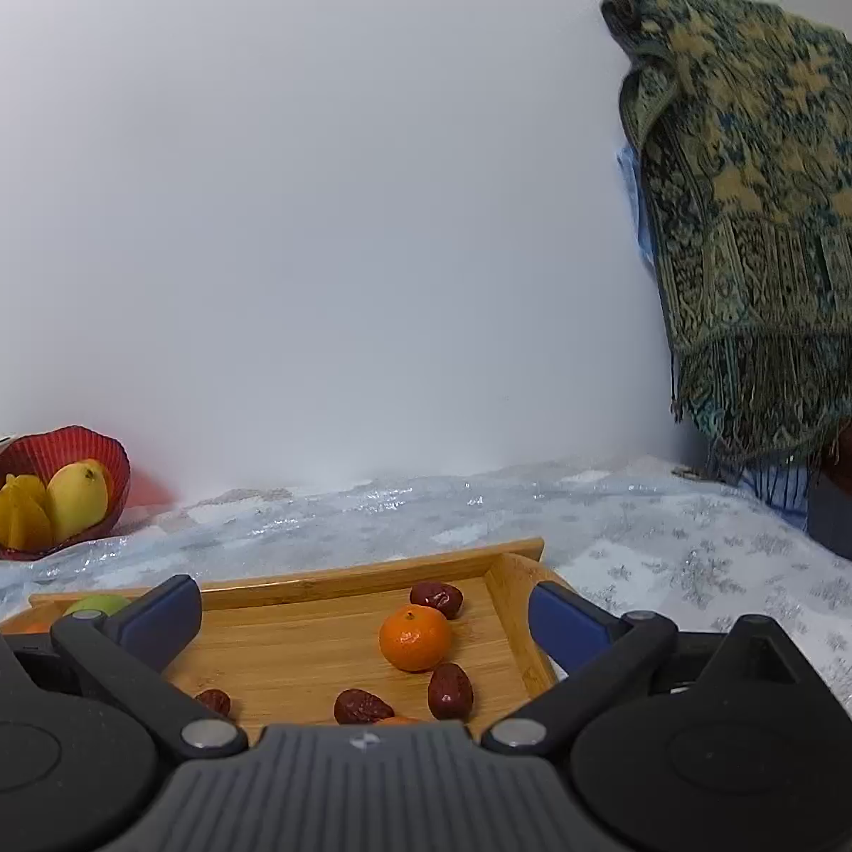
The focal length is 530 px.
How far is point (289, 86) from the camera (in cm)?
55.0
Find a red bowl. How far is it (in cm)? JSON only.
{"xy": [43, 454], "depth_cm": 61.4}
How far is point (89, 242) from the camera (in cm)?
61.0
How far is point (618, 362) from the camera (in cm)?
63.2
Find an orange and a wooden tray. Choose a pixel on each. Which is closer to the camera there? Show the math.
Orange: pixel (414, 634), depth ≈ 25.1 cm
Wooden tray: pixel (284, 643), depth ≈ 29.5 cm
Compare the depths: 25.1 < 29.5
Closer: orange
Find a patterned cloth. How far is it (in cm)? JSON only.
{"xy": [797, 274], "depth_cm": 47.1}
